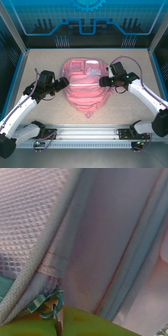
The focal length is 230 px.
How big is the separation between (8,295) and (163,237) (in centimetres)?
7.7

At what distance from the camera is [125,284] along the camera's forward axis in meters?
0.110

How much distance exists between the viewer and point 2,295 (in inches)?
2.95

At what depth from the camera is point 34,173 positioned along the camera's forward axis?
0.082 meters

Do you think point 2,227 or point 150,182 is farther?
point 150,182

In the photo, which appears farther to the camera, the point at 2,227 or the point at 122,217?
the point at 122,217

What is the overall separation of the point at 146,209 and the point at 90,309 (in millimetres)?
52

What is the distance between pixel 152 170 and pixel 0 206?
0.222 ft

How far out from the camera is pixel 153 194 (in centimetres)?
10.1

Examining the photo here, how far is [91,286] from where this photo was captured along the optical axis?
0.344 feet

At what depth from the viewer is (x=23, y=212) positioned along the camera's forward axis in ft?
0.260

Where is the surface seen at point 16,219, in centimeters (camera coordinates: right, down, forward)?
(-2.5, -1.2, 7.9)

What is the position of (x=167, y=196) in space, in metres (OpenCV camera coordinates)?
(0.037, -0.025, 0.102)

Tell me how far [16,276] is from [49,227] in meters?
0.021

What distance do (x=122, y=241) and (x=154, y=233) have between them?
0.051 ft

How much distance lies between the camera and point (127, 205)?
0.101 metres

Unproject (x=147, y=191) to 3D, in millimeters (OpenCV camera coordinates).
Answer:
(28, -27, 102)

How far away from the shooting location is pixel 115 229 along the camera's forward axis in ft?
0.334

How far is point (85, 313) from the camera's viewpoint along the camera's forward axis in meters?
0.085

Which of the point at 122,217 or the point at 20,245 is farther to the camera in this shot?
the point at 122,217
